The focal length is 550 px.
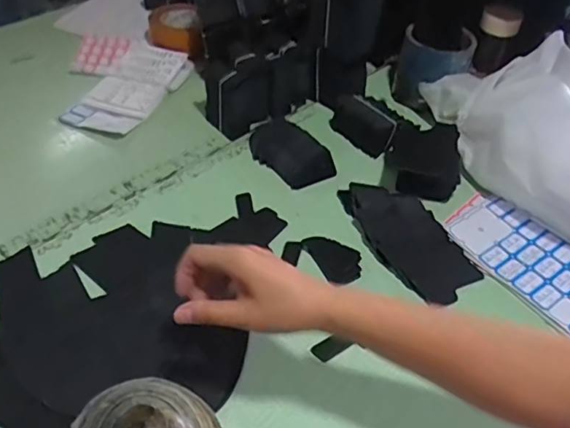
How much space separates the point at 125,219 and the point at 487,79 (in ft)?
1.845

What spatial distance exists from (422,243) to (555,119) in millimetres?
215

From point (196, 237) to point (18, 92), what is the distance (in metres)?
0.419

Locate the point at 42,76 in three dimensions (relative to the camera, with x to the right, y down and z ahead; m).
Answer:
(-0.391, -0.222, 0.877)

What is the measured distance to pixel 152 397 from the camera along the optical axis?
35.4 centimetres

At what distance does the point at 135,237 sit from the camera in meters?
0.657

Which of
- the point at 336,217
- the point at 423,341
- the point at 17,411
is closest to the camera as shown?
the point at 423,341

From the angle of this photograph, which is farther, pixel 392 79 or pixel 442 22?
pixel 392 79

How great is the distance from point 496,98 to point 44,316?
0.614m

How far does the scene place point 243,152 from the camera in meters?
0.777

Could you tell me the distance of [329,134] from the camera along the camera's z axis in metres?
0.817

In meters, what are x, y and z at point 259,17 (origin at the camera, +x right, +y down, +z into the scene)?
(-0.040, -0.308, 0.860)

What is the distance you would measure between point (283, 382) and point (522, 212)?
491 mm

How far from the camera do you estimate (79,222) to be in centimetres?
67.4

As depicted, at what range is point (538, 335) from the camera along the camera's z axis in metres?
0.398

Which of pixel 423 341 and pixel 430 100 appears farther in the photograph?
pixel 430 100

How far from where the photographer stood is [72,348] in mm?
546

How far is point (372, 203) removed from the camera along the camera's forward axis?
2.243ft

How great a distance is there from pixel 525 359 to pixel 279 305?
182 mm

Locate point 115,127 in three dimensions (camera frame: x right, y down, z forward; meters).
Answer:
(-0.246, -0.126, 0.789)

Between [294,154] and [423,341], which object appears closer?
[423,341]

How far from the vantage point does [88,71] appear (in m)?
0.886

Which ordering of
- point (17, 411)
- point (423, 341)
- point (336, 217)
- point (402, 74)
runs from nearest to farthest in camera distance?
point (423, 341), point (17, 411), point (336, 217), point (402, 74)
